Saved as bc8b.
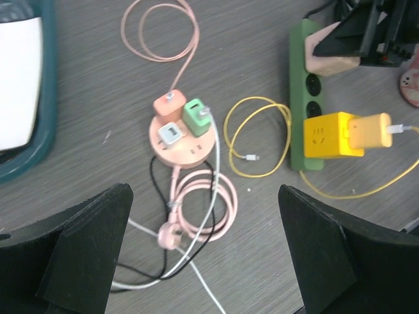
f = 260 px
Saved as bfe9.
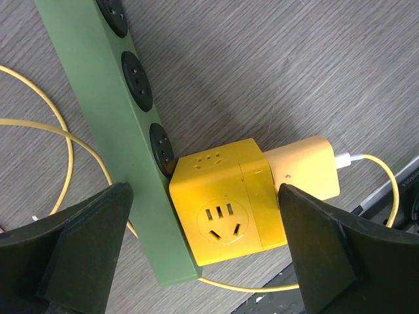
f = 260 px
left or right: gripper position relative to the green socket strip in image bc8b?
left
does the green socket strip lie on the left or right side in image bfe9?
left
